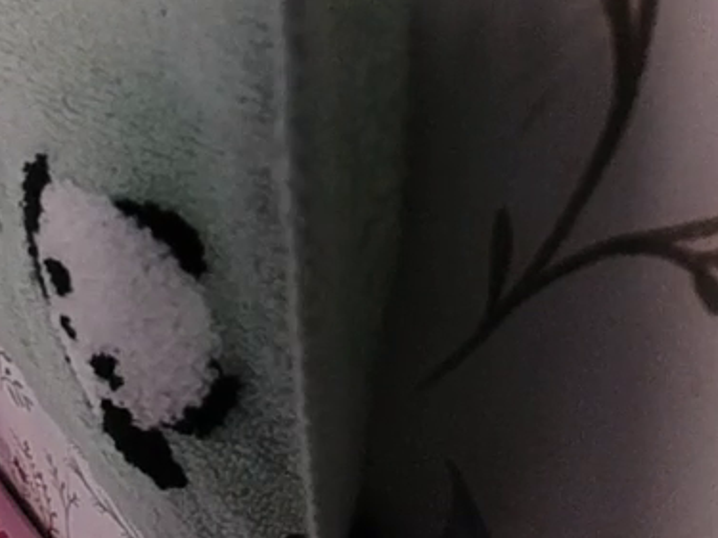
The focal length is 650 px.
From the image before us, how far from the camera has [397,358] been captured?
0.256 feet

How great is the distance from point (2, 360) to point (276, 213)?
0.571 ft

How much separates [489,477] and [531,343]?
20mm

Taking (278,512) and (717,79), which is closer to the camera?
(717,79)

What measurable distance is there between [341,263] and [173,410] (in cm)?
6.1

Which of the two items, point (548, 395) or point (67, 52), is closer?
point (548, 395)

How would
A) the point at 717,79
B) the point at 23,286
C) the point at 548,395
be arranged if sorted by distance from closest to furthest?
the point at 717,79, the point at 548,395, the point at 23,286

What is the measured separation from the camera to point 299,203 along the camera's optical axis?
7.3 centimetres

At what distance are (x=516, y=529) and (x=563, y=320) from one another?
0.097 feet

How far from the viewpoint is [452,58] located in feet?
0.20

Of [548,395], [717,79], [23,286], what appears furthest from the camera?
[23,286]

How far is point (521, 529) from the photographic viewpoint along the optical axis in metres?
0.07

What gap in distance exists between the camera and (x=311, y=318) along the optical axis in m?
0.08

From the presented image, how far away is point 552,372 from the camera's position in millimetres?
64

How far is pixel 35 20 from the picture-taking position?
10.9cm

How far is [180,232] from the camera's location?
0.10m

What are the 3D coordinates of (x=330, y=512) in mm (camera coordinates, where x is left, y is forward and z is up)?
(4, 84, -33)

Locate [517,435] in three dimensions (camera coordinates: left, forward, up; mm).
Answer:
(-18, 70, -19)

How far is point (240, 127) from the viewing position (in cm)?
7.9

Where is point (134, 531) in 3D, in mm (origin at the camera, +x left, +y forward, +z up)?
(62, 166, -74)

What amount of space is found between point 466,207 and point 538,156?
0.01 metres

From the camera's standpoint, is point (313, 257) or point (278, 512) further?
point (278, 512)

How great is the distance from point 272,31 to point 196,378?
6.3 cm
